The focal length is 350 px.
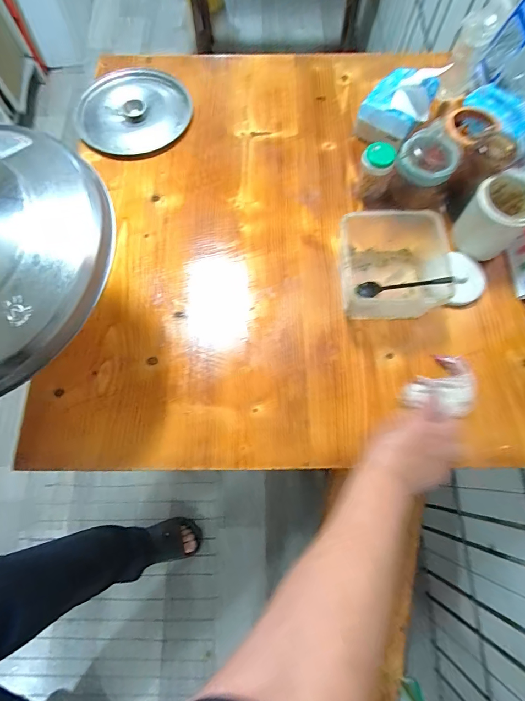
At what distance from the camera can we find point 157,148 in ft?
2.09

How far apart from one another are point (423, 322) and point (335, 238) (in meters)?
0.19

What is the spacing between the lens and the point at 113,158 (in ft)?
2.05

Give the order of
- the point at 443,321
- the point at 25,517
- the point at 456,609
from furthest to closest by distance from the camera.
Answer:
1. the point at 25,517
2. the point at 456,609
3. the point at 443,321

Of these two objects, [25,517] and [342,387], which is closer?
[342,387]

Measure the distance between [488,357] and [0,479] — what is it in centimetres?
131.2

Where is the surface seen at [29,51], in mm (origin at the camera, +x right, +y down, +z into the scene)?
(-992, -1270, 1510)

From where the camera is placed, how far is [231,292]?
543mm

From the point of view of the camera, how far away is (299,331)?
1.722 feet

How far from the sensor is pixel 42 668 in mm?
936

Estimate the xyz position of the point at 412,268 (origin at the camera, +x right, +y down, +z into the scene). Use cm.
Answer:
(23.0, -12.5, 54.4)

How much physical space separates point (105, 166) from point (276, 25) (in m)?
2.05

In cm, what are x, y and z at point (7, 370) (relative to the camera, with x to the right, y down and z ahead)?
(-22.4, 1.8, 31.2)

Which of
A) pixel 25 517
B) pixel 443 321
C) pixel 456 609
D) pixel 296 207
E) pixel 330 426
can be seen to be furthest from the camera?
pixel 25 517

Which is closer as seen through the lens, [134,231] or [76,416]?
[76,416]

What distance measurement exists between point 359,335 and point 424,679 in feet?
3.11

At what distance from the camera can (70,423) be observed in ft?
1.59

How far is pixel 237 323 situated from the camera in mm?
530

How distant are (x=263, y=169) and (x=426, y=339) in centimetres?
40.1

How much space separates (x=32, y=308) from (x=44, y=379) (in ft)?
0.75

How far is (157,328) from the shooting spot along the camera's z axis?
52.3 centimetres

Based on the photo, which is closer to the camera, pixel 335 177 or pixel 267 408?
pixel 267 408

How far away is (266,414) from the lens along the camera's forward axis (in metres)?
0.49
